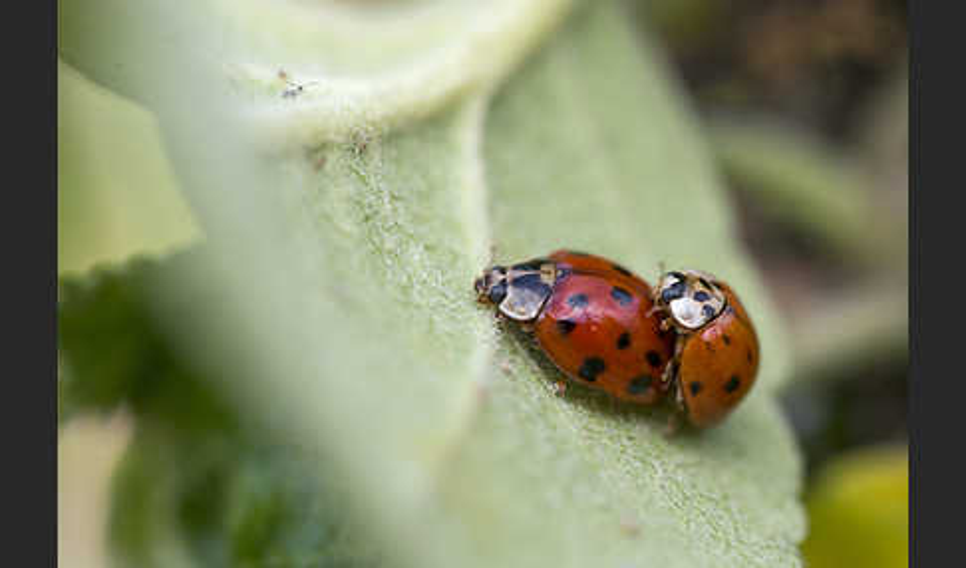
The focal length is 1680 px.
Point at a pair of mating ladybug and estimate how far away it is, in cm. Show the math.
Pixel: (633, 330)
Opposite edges: (480, 277), (756, 372)
Span in pixels = sqrt((756 - 480)^2 + (372 - 277)^2) = 292 px
True span: about 1.1 cm
Depth = focal length * true span / span in pixels = 1680 * 1.1 / 292 = 6.3 cm
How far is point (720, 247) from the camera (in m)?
0.077
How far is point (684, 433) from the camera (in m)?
0.062
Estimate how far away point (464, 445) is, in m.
0.047
